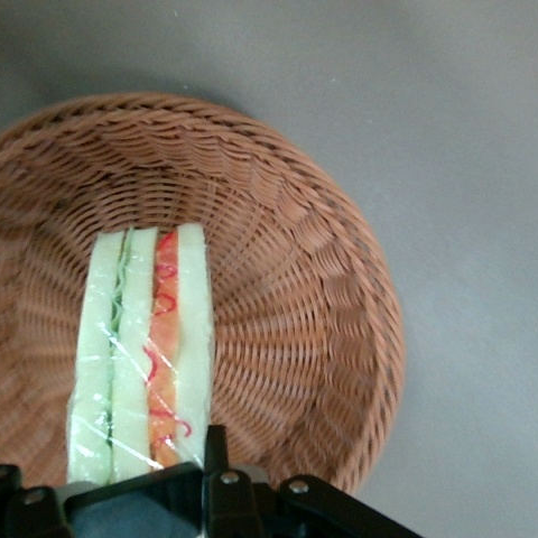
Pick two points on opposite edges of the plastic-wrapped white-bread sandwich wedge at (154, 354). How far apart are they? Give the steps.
Physical span ≈ 4.8 cm
Edge pixels: (77, 349), (212, 358)
Span in the image = √((212 - 77)² + (358 - 349)²) = 135 px
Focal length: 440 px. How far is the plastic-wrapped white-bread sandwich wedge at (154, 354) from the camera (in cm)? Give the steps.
Distance from the camera = focal length · physical span / span in the image = 440 · 4.8 / 135 = 15.6 cm
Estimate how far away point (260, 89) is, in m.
0.266
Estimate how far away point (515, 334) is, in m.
0.287
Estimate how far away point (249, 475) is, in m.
0.121
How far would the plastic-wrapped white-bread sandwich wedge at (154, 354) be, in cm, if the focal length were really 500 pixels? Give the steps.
Distance from the camera = focal length · physical span / span in the image = 500 · 4.8 / 135 = 17.8 cm
